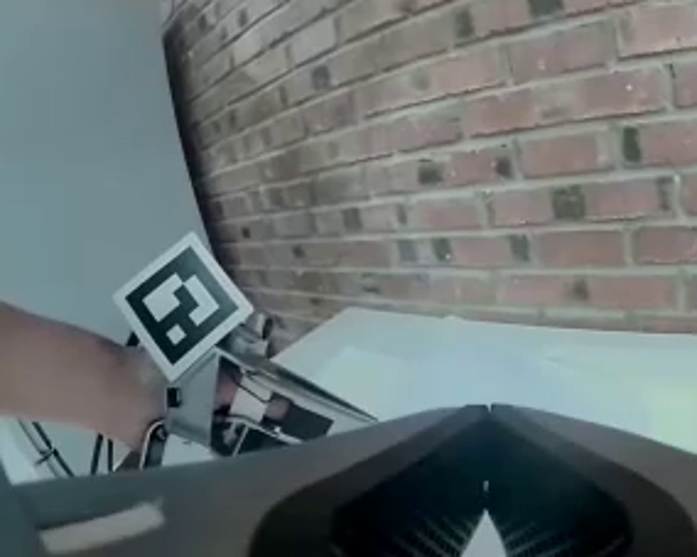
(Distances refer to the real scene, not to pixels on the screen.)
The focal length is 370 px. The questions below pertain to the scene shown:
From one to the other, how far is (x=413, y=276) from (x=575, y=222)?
273 millimetres

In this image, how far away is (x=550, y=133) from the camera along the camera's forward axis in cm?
34.5

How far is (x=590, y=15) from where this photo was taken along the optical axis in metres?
0.262

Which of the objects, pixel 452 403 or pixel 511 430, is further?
pixel 452 403

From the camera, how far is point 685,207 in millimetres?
267

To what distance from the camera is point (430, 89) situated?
1.406ft

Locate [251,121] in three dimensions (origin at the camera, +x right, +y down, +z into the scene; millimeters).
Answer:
(-201, -296, 722)

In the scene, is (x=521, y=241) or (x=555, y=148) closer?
(x=555, y=148)

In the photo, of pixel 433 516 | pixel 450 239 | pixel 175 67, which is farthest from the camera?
pixel 175 67

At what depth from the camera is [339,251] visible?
2.242 ft

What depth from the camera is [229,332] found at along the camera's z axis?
231mm

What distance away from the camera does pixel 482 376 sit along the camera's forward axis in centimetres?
40.5

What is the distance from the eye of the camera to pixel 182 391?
0.742 feet

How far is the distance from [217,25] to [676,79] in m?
0.829

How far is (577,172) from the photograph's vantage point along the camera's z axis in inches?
13.37

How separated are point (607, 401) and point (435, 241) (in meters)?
0.317

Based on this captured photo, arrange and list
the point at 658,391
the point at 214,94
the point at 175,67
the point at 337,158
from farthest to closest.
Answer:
the point at 175,67
the point at 214,94
the point at 337,158
the point at 658,391

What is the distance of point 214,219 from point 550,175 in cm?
84.7

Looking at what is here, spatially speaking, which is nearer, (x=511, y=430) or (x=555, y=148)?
(x=511, y=430)

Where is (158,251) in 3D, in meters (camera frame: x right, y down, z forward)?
(-0.409, -0.050, 0.825)

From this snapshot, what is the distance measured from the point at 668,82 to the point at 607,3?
0.342 feet

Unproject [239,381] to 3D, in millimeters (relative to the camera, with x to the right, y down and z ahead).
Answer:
(-68, 62, 239)

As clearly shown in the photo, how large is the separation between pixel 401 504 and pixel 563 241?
40.2 cm
